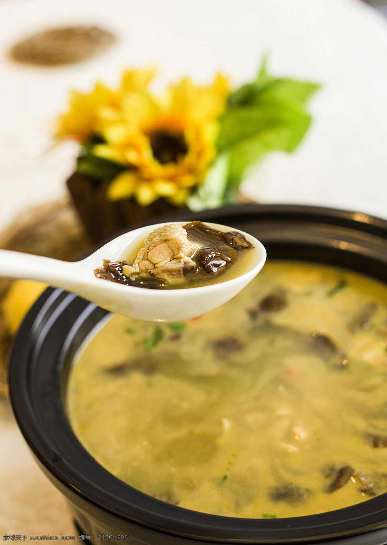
Measured from the camera, the green leaf located at (x=262, y=121) is 53.4 centimetres away.
Measured in 3D, the distance from the wooden planter box located at (x=108, y=210) to the green leaf located at (x=262, y=121) is 11.8 centimetres.
Looking at the sunflower center and the spot at (x=41, y=321), what sits nearer the lens is the spot at (x=41, y=321).
distance from the sunflower center located at (x=168, y=146) to the spot at (x=41, y=321) is roughly 16.8 centimetres
The distance from the camera to the wooden planter box is 53.8 centimetres.
Along the camera's viewing axis, the spot at (x=59, y=363) is 41.7 centimetres out.
Relative to the camera, the spot at (x=37, y=248) sits at a depth of 55.8 centimetres.
